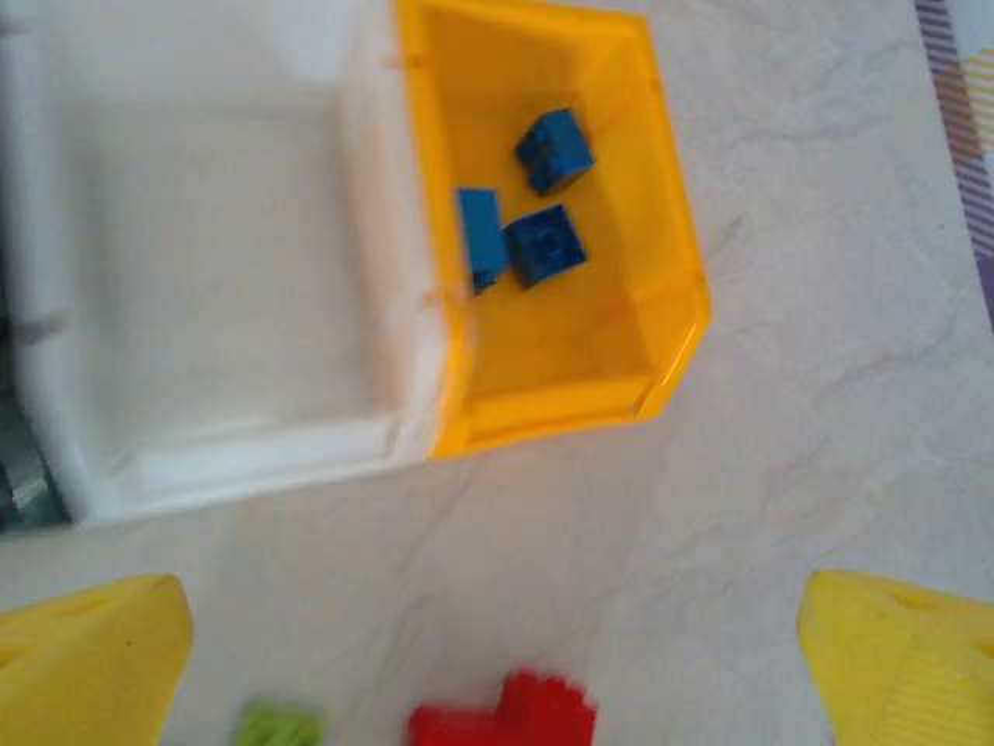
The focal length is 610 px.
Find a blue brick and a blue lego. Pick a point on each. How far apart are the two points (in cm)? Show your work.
Blue brick: pixel (477, 202), depth ≈ 27.2 cm
Blue lego: pixel (553, 151), depth ≈ 29.7 cm
Gap across the image ≈ 4.9 cm
Depth gap = 29.7 - 27.2 = 2.5 cm
Total distance = sqrt(gap across the image^2 + depth gap^2) = sqrt(4.9^2 + 2.5^2) = 5.5 cm
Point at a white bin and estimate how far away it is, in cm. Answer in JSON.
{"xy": [233, 327], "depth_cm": 25.7}
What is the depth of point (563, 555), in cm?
30.2
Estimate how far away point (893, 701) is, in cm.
7.3
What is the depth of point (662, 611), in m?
0.32
